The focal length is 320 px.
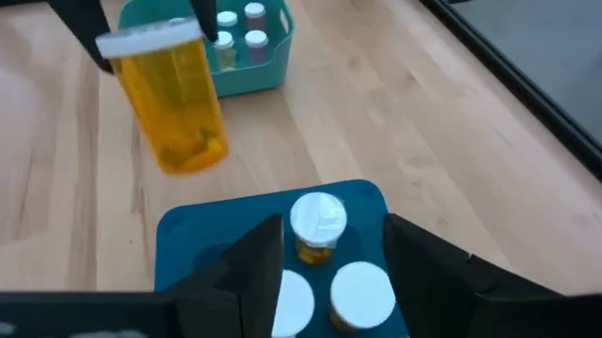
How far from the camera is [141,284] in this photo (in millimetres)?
289

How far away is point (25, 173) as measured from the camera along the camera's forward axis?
0.353 m

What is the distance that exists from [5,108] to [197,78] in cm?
42.8

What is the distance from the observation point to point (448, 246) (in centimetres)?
7.9

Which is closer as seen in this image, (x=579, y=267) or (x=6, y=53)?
(x=579, y=267)

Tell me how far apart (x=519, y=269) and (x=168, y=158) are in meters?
0.325

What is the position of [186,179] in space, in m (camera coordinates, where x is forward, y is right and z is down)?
(0.353, -0.126, 0.011)

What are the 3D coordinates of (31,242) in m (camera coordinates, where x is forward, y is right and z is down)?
(0.309, -0.262, 0.071)

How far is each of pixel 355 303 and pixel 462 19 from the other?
0.488 m

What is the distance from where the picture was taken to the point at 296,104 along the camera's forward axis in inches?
16.50

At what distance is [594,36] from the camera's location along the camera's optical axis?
1981 mm

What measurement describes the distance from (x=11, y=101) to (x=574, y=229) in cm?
67.8

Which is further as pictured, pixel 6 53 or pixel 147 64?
pixel 6 53

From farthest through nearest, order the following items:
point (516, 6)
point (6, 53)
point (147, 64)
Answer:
point (516, 6) → point (6, 53) → point (147, 64)

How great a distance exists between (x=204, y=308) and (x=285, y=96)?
40.1 cm

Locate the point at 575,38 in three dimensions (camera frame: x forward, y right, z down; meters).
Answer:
(1.967, 1.688, -0.805)

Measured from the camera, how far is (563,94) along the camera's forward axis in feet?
5.532

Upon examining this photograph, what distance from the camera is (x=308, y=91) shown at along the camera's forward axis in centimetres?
43.3

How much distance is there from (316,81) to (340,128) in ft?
0.298

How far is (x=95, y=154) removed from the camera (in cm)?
36.9

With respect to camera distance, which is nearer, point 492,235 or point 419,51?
point 492,235

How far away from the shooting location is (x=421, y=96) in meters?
0.431

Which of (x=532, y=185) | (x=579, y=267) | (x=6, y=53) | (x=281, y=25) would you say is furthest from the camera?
(x=6, y=53)
